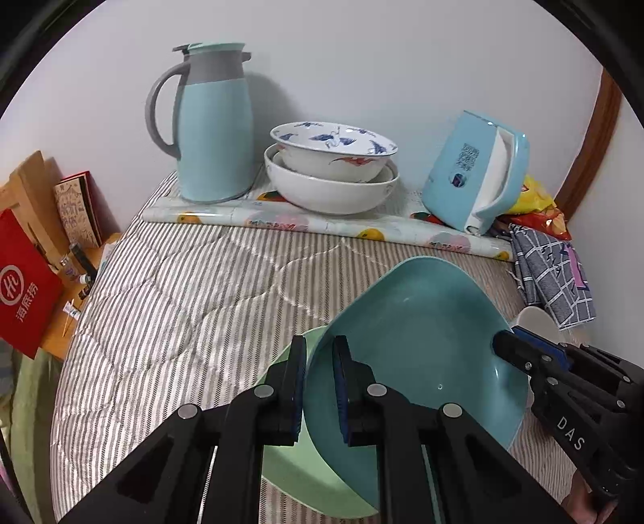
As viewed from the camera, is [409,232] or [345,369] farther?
[409,232]

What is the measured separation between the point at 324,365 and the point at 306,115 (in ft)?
1.335

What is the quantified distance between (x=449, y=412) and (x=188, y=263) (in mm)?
291

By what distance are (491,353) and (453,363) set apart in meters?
0.032

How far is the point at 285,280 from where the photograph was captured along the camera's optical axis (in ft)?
0.887

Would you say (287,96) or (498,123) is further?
(287,96)

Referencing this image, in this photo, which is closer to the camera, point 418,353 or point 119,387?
point 418,353

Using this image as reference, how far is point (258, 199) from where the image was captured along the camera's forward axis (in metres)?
0.357

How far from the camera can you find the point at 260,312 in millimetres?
243

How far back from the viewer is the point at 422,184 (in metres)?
0.456

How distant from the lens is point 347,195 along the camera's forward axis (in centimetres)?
27.4

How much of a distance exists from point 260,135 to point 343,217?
0.767 ft

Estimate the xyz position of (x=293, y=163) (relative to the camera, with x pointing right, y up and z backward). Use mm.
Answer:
(-31, 146, -286)

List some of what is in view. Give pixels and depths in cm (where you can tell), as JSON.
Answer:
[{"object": "light green plate", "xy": [298, 476], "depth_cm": 14.3}, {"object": "fruit-print mat", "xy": [322, 224], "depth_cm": 30.7}, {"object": "pale blue thermos jug", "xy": [213, 129], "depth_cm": 25.6}, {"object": "teal plate", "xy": [423, 347], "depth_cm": 14.5}, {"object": "crane-patterned bowl", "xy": [334, 149]}, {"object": "larger white bowl", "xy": [330, 190], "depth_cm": 26.7}]

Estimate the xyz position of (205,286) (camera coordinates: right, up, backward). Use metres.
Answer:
(-0.124, -0.007, -0.252)

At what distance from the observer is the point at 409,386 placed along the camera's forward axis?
0.444ft

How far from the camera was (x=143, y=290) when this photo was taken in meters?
0.237

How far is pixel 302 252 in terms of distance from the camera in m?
0.299
